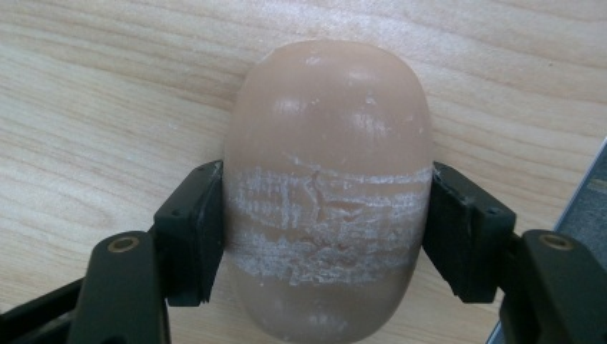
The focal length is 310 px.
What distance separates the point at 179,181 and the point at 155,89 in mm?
30

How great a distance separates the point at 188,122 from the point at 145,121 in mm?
13

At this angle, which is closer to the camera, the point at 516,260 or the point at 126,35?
the point at 516,260

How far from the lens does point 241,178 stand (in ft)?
0.225

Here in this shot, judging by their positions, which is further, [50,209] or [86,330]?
[50,209]

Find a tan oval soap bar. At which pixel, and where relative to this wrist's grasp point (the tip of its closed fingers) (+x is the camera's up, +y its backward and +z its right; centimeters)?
(329,144), offset (1.2, 4.9, -0.3)

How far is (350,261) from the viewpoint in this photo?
0.071m

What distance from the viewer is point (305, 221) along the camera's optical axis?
6.7 cm

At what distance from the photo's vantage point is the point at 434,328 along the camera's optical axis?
0.403ft

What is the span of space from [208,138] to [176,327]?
7.6cm

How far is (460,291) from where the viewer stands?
73 mm

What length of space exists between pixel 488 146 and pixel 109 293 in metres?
0.111

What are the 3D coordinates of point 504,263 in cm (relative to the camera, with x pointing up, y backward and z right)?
(-2.0, -6.8, 4.5)

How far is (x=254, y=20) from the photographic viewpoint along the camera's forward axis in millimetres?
91

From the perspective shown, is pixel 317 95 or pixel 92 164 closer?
pixel 317 95

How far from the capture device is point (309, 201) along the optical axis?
0.066 m

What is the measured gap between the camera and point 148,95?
0.314 ft

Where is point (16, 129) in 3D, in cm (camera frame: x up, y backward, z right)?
(1.3, -9.8, -9.0)
